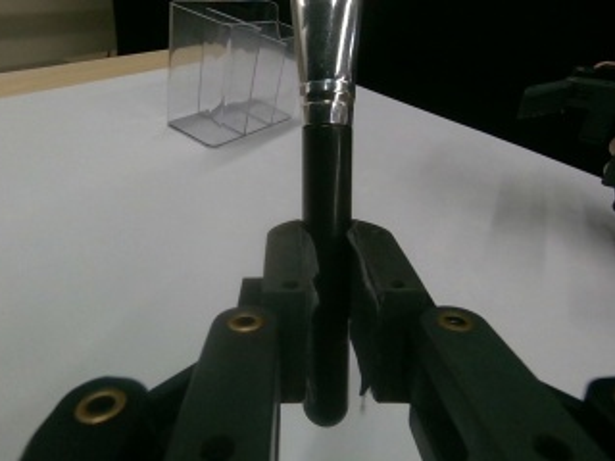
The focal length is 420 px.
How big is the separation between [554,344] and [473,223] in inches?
4.78

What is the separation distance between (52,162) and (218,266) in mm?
149

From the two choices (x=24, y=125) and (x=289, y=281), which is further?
(x=24, y=125)

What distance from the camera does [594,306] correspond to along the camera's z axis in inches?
11.85

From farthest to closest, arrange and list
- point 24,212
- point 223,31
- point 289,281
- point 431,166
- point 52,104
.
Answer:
1. point 431,166
2. point 52,104
3. point 223,31
4. point 24,212
5. point 289,281

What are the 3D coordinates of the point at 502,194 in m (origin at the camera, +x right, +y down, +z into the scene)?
(0.187, -0.034, 0.411)

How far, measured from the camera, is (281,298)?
0.228ft

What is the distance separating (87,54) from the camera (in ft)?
5.19

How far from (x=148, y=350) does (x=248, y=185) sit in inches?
6.34

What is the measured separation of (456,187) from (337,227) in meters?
0.34

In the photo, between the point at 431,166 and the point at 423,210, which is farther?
the point at 431,166

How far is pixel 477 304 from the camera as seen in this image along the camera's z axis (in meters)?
0.27

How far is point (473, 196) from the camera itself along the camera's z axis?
1.284 ft

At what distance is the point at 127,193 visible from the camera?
275 millimetres

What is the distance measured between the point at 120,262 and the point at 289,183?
0.15 metres

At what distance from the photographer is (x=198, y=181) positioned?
1.006 ft

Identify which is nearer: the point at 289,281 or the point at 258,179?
the point at 289,281

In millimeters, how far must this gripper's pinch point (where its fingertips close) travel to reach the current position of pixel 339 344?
29

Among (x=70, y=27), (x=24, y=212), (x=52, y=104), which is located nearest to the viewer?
(x=24, y=212)

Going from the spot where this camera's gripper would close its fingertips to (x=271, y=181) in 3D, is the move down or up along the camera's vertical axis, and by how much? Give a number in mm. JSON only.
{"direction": "up", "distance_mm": 47}

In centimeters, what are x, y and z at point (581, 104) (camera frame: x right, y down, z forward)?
(21.2, -9.8, 33.3)

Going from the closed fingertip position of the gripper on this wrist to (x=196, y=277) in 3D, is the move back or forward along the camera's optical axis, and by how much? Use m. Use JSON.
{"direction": "forward", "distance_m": 0.116}

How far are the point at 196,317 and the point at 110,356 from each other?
0.04 metres

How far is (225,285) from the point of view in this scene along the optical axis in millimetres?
231

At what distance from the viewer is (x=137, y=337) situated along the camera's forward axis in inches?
7.52

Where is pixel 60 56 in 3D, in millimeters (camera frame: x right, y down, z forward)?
(-912, -642, 1486)

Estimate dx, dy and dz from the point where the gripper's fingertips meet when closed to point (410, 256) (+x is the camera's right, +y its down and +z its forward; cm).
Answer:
(6.7, 1.0, 18.1)
